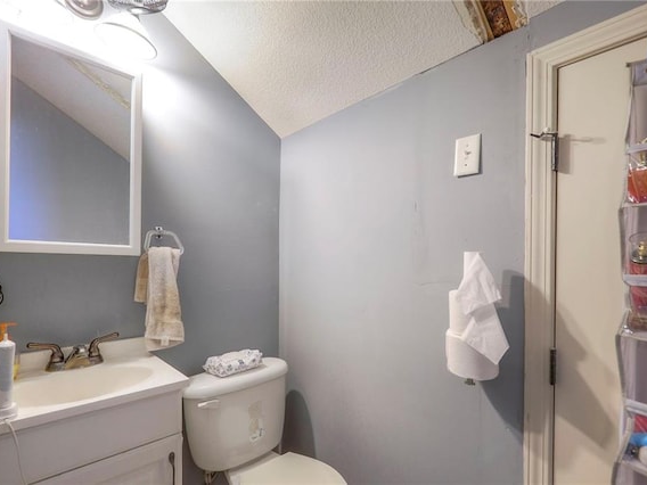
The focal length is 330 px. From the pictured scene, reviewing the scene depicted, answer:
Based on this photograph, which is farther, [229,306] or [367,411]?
[229,306]

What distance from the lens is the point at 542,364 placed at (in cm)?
89

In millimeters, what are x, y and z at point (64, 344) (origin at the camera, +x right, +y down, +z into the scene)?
(-943, 371, 1154)

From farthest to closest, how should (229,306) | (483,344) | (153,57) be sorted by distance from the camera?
(229,306)
(153,57)
(483,344)

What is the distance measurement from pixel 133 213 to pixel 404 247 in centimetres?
106

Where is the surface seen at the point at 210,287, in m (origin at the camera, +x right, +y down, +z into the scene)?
(-0.53, 0.21, 1.51)

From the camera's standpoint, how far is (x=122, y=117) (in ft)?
4.16

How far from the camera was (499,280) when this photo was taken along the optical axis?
98 centimetres

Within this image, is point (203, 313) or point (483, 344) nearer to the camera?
point (483, 344)

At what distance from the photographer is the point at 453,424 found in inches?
42.1

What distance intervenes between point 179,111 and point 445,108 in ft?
3.66

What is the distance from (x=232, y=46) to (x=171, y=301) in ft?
3.70

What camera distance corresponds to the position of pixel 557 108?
0.89m

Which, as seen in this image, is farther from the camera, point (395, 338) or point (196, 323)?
point (196, 323)

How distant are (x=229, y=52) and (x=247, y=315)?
1.24 m

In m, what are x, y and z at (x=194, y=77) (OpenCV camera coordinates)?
(-0.60, -0.76, 1.49)

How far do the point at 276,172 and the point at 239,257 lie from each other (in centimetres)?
51

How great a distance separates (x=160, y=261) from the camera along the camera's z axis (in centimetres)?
128

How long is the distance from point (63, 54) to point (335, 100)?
1.03m

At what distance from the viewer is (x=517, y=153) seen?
94 cm

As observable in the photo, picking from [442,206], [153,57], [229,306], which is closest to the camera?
[442,206]

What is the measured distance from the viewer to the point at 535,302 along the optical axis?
35.6 inches

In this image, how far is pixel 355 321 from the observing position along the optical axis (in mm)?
1390
